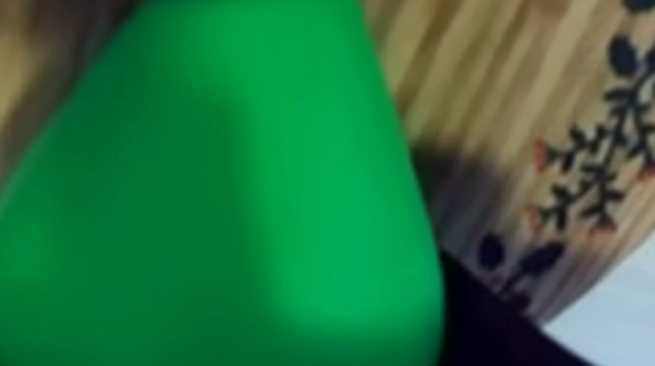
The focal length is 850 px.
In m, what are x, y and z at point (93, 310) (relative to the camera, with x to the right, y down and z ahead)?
(-0.026, 0.015, 0.093)

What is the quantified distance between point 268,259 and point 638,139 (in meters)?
0.086

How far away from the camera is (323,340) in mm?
96

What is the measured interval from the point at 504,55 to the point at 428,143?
2.1 cm

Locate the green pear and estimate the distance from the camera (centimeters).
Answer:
[211,237], 9.4 centimeters

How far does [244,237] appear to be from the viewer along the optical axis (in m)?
0.094

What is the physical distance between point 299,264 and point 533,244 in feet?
0.257

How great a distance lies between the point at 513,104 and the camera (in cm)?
14.5

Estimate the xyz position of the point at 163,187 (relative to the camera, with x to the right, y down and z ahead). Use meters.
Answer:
(-0.018, 0.001, 0.095)

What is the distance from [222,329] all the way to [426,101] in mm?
66

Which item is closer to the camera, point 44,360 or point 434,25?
point 44,360

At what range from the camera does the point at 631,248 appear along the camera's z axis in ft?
0.531

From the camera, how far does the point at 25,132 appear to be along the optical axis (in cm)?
14.1

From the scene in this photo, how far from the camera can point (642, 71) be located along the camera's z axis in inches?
5.60

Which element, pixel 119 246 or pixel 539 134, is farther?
pixel 539 134

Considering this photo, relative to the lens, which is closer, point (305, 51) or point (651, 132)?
point (305, 51)

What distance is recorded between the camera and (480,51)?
14.0 centimetres

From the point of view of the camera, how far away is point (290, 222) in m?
0.096
